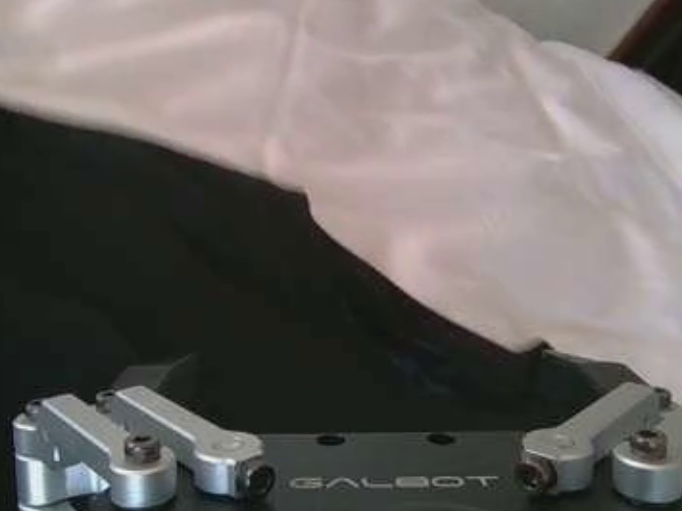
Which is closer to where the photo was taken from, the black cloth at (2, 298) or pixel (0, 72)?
black cloth at (2, 298)

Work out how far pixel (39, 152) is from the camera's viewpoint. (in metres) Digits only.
0.304

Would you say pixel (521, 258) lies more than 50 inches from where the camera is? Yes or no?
no

